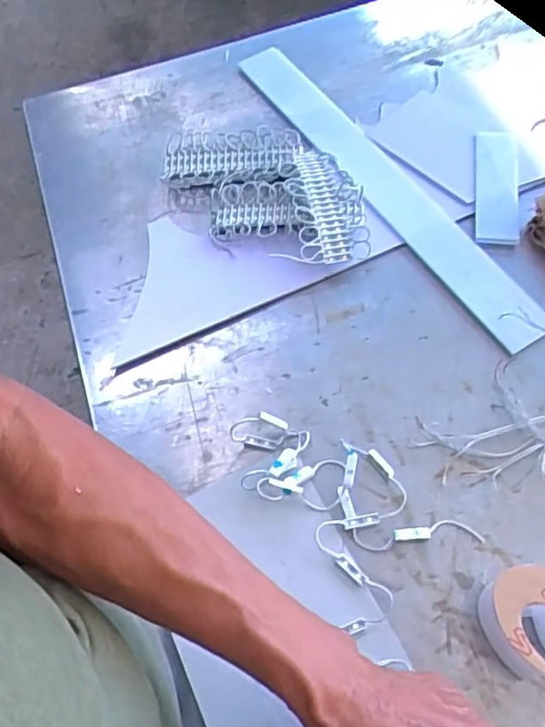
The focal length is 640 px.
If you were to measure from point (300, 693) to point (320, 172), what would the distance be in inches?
17.77

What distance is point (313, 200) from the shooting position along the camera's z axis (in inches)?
23.39

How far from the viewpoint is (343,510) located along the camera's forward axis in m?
0.473

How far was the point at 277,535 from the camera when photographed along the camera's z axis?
0.465 meters

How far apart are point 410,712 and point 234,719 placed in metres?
0.145

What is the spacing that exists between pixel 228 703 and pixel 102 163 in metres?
0.530

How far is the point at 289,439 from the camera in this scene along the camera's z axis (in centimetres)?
50.6

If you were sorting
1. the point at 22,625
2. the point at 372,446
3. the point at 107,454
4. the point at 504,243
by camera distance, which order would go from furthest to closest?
the point at 504,243, the point at 372,446, the point at 107,454, the point at 22,625

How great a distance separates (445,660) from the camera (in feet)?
1.403

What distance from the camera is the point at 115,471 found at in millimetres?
320

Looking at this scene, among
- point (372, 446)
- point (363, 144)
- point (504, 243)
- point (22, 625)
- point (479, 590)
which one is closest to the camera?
point (22, 625)

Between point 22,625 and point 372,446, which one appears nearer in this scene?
point 22,625

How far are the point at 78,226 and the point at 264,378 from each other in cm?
26.3

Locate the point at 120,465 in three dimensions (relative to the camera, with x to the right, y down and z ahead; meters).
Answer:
(-0.078, 0.052, 0.325)

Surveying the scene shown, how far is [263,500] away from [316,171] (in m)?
0.316

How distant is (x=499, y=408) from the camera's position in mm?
512

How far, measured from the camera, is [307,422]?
1.698 ft

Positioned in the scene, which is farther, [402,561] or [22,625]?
[402,561]

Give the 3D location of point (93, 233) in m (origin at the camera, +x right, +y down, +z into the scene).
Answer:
(-0.178, -0.130, 0.634)

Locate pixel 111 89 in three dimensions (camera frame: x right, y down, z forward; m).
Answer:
(-0.182, -0.310, 0.722)

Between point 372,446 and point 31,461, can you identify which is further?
point 372,446

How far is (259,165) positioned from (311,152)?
5.6cm

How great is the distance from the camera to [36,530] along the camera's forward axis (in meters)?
0.306
